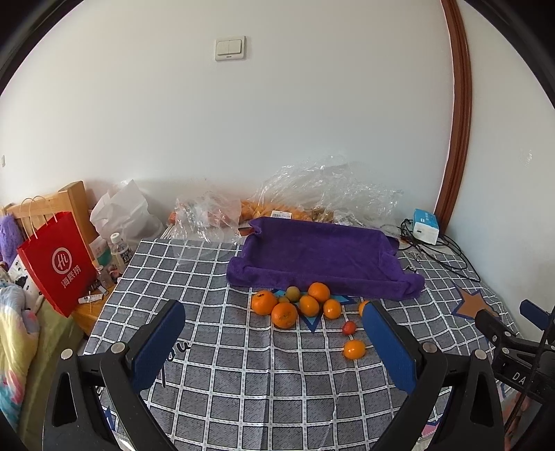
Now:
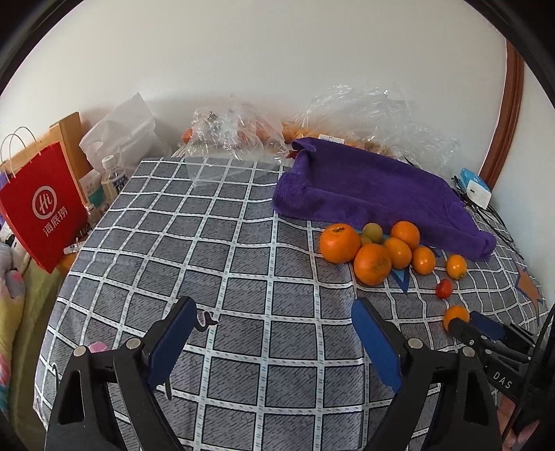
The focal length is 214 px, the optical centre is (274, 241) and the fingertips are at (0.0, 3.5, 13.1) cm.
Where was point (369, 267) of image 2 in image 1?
[278, 318]
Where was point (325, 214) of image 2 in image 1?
[262, 283]
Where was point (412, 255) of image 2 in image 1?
[321, 306]
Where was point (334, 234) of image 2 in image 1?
[257, 298]
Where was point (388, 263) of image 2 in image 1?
[293, 314]
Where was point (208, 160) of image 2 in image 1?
[187, 242]
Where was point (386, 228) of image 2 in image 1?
[305, 288]
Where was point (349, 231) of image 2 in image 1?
[268, 295]
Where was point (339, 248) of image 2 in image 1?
[261, 306]
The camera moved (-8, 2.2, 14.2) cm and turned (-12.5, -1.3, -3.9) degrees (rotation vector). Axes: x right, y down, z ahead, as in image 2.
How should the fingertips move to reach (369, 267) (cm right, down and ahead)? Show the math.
In image 1: (278, 318)
Lens distortion: too large to triangulate
Depth by eye: about 18.2 cm
Right of the camera: about 8.8 cm
Down from the camera: about 2.5 cm
Offset = (right, down, depth) - fingertips = (8.8, 2.5, 18.2) - (0.0, 3.5, 13.1) = (8.8, -1.0, 5.1) cm
Between the fingers? no
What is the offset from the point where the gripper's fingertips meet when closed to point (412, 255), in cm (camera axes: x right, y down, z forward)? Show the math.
In image 1: (321, 306)
Lens distortion: too large to triangulate
Depth by eye: about 21.5 cm
Right of the camera: about 16.4 cm
Down from the camera: about 1.8 cm
Offset = (right, down, depth) - fingertips = (16.4, 1.8, 21.5) - (0.0, 3.5, 13.1) = (16.4, -1.7, 8.4) cm
Between the fingers? no
